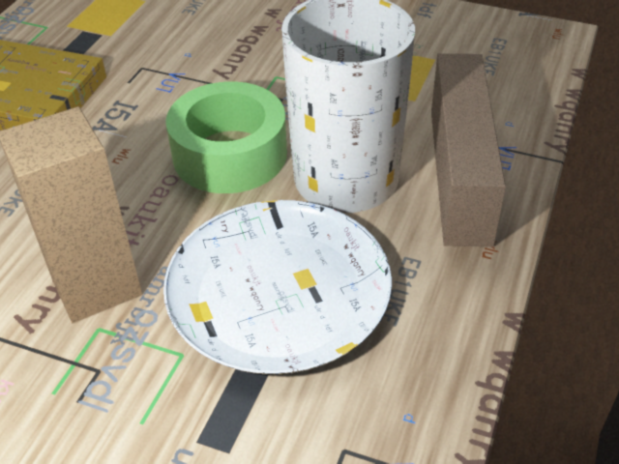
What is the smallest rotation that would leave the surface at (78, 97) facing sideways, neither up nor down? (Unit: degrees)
0
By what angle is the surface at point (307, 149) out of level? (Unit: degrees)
88
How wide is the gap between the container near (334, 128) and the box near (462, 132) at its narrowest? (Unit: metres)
0.035
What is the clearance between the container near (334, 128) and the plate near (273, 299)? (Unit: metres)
0.014
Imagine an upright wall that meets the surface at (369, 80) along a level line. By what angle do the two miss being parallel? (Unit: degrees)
1
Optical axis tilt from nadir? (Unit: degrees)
44
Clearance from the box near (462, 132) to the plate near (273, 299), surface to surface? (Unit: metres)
0.060
